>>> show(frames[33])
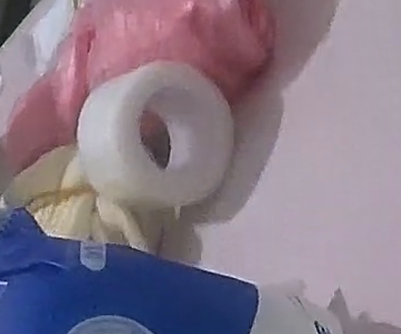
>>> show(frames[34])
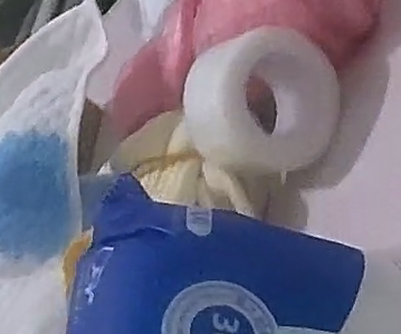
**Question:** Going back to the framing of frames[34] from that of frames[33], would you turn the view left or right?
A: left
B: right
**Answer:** A

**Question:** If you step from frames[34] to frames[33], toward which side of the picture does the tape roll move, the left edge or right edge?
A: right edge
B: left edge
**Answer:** B

